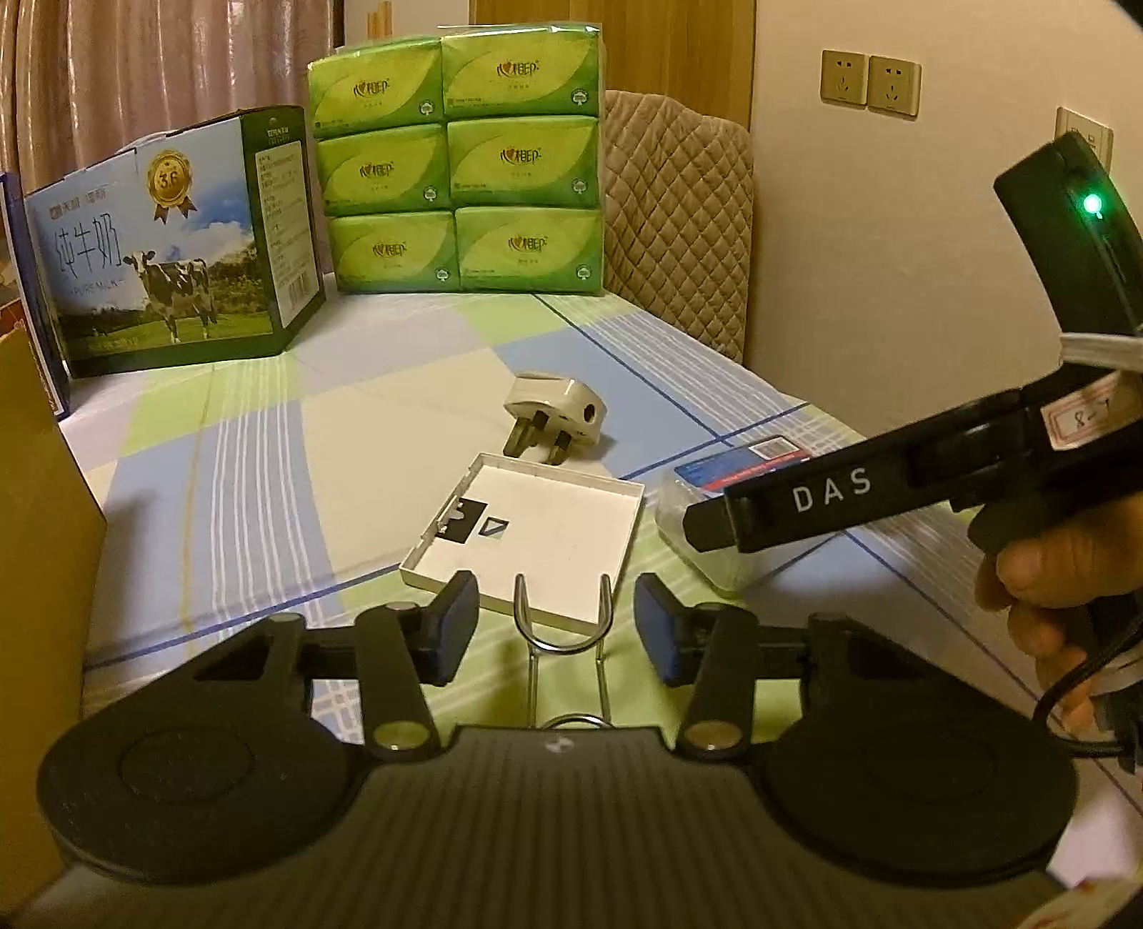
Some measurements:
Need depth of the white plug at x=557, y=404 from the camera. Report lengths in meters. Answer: 0.256 m.
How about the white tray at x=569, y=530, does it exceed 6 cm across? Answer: Yes.
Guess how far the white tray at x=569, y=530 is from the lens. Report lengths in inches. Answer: 9.5 in.
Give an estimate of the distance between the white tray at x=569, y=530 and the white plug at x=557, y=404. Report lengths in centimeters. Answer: 6.0 cm.
